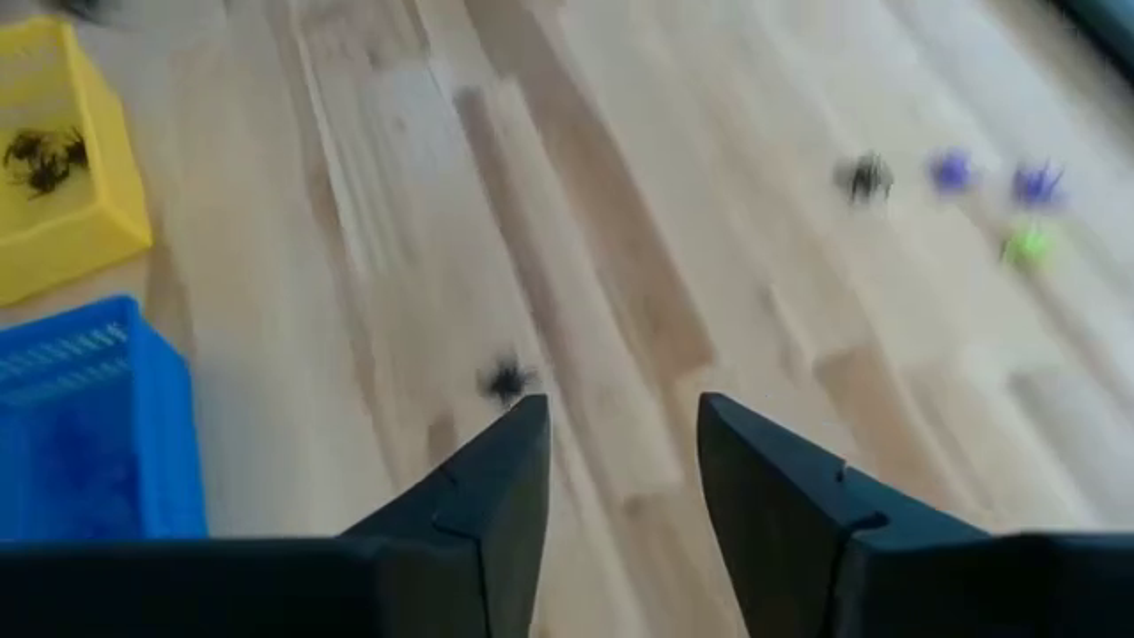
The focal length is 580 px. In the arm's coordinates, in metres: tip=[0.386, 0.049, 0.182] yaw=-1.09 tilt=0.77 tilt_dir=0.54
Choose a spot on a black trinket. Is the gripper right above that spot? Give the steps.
Black trinket: at (509, 380)
Spot straight below the gripper: (620, 512)
Gap right in the image ≈ -0.057 m
Gap up in the image ≈ 0.067 m
Image right, in the arm's axes = (cos(yaw), sin(yaw)) = (cos(-1.09), sin(-1.09)) = (0.462, -0.887)
Image up, in the arm's axes = (-sin(yaw), cos(yaw)) = (0.887, 0.462)
Move = gap right × image right + gap up × image up = -0.057 × (0.462, -0.887) + 0.067 × (0.887, 0.462) = (0.033, 0.082) m
Target = tip + move = (0.386, 0.049) + (0.033, 0.082) = (0.419, 0.131) m
Distance to move = √(0.033² + 0.082²) = 0.088 m
Lined up (within 0.02 m)? 0.088 ≥ 0.02, so no
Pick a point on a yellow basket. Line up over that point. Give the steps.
Yellow basket: at (54, 178)
Spot straight below the gripper: (620, 512)
Gap right in the image ≈ -0.347 m
Gap up in the image ≈ 0.195 m
Image right, in the arm's axes = (cos(yaw), sin(yaw)) = (cos(-1.09), sin(-1.09)) = (0.462, -0.887)
Image up, in the arm's axes = (-sin(yaw), cos(yaw)) = (0.887, 0.462)
Move = gap right × image right + gap up × image up = -0.347 × (0.462, -0.887) + 0.195 × (0.887, 0.462) = (0.013, 0.398) m
Target = tip + move = (0.386, 0.049) + (0.013, 0.398) = (0.399, 0.447) m
Distance to move = √(0.013² + 0.398²) = 0.398 m
Lined up already (within 0.02 m)? 0.398 ≥ 0.02, so no
